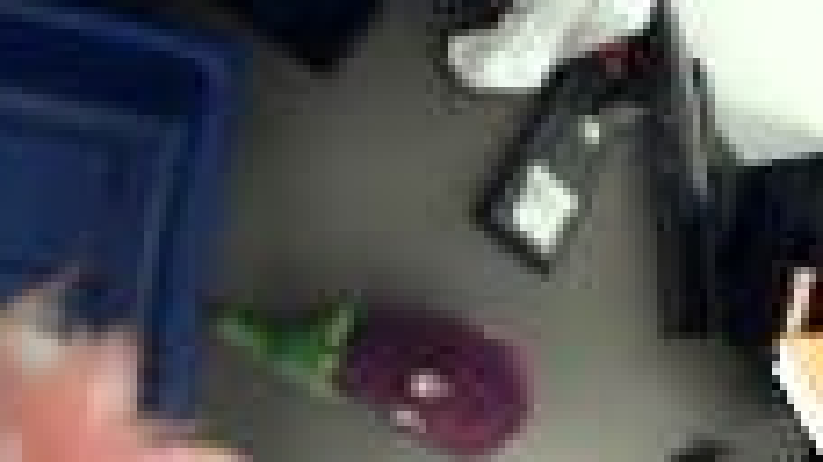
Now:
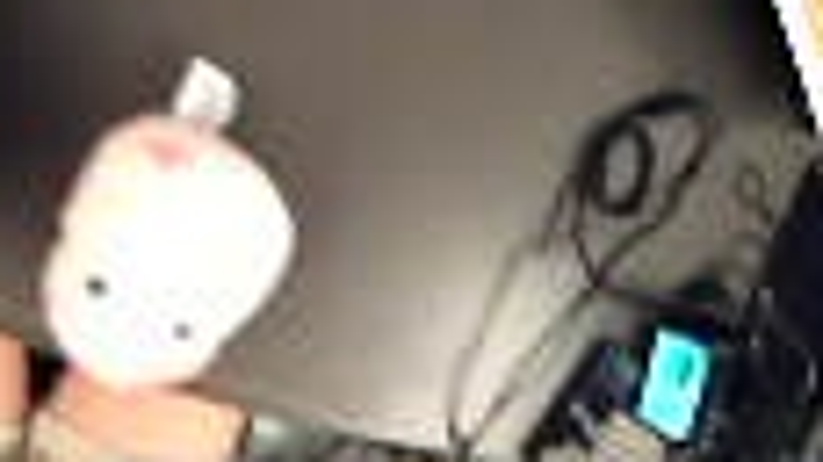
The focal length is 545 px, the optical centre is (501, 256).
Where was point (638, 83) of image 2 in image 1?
[672, 443]
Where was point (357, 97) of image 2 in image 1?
out of view
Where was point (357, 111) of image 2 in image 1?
out of view
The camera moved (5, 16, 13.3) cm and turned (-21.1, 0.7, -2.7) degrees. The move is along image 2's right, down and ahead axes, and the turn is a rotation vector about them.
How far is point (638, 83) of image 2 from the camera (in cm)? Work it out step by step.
In image 1: (672, 443)
Lens distortion: too large to triangulate
Estimated depth ≈ 47.8 cm
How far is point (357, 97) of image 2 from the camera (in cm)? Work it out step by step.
In image 1: out of view, so can't triangulate
Estimated depth ≈ 34.0 cm
